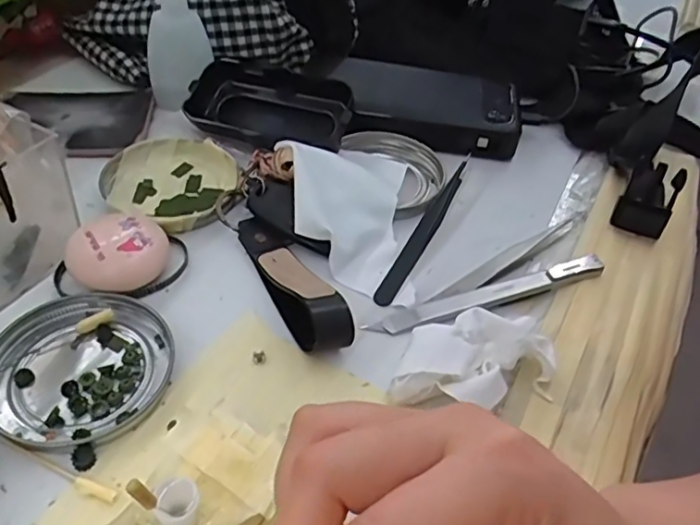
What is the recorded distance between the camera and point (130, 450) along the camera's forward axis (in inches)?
9.79

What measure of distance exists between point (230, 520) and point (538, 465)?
0.350 ft

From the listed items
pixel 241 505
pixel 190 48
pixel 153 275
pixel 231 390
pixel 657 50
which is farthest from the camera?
pixel 657 50

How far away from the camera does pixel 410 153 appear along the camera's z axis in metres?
0.41

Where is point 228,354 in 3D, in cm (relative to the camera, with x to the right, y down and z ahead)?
(-5.8, 4.4, 28.7)

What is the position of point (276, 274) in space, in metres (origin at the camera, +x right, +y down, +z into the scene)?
(-0.038, 0.006, 0.309)

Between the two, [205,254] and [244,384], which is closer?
[244,384]

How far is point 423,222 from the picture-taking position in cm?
36.3

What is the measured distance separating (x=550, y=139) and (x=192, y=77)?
10.14 inches

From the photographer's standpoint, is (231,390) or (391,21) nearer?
(231,390)

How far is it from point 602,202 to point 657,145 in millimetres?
92

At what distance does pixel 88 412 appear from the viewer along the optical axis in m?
0.26

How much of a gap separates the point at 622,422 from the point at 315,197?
190 mm

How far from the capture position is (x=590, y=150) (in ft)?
1.43

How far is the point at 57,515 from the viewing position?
228mm

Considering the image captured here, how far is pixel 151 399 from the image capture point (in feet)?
0.87

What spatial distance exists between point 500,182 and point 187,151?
8.12 inches

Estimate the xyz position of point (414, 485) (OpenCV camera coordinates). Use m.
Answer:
(0.015, 0.053, 0.144)

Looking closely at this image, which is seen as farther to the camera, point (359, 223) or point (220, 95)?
point (220, 95)

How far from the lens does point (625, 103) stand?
0.45 m

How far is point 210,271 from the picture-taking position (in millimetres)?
323

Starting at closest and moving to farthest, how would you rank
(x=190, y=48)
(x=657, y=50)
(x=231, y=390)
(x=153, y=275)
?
(x=231, y=390), (x=153, y=275), (x=190, y=48), (x=657, y=50)

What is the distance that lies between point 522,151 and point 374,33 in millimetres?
186
